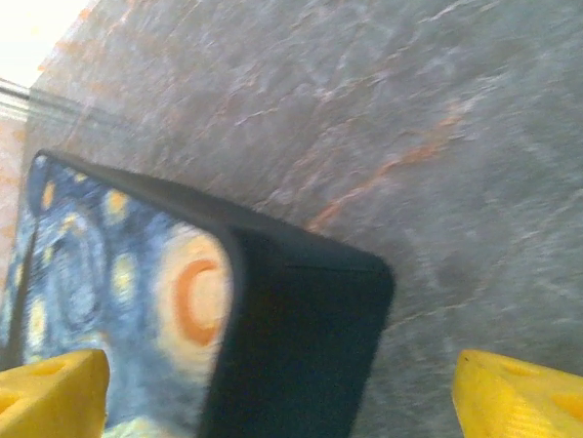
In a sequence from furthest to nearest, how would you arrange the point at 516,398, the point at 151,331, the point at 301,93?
the point at 301,93, the point at 151,331, the point at 516,398

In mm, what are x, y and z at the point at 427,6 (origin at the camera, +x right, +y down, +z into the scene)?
(50, -79, 149)

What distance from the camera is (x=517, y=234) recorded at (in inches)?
4.68

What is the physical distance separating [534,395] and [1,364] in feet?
0.725

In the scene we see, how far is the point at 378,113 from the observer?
0.156m

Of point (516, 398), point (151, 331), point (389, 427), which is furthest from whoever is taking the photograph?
point (389, 427)

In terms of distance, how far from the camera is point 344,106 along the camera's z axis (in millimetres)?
168

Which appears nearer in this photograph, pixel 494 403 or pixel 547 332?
pixel 494 403

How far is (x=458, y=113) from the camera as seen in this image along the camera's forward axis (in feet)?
0.444

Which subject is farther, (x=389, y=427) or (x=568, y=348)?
(x=389, y=427)

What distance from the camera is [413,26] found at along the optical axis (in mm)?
151

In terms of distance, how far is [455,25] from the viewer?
5.53 inches

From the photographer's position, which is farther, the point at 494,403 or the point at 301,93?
the point at 301,93

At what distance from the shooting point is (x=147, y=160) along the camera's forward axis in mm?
275

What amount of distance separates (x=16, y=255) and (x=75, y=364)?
0.476 feet

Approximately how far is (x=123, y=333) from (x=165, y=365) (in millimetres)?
23

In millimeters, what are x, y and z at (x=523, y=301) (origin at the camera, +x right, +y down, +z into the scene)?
(66, 23, 115)

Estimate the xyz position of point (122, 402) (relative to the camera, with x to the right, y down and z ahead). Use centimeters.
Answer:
(-4.7, 5.1, 11.0)

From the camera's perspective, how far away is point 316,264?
0.106 m

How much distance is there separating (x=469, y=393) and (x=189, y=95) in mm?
224

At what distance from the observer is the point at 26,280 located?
0.178m

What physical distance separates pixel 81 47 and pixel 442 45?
0.394m

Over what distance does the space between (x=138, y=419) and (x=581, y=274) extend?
0.123m
